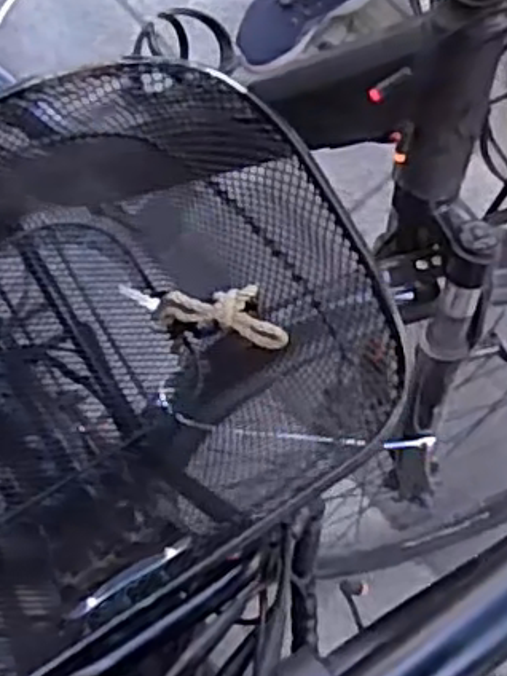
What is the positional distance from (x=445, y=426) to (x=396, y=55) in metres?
0.533

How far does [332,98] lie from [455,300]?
0.198 metres

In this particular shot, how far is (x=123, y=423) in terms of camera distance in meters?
0.661

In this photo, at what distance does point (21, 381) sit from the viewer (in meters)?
0.645

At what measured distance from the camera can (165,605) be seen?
1.417 ft

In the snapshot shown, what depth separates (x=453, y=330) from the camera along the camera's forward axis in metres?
0.812

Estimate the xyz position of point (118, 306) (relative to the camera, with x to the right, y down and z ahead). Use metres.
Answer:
(-0.096, -0.022, 0.652)

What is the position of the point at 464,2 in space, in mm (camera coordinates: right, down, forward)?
(131, -211, 594)

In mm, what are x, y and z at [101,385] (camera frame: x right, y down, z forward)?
(-109, 33, 660)

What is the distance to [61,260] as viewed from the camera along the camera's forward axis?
0.638 m

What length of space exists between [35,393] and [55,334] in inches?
1.72

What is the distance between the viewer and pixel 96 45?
4.774 ft

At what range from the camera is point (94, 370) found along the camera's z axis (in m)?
0.655

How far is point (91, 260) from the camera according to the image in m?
0.642

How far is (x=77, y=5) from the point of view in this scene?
1444mm
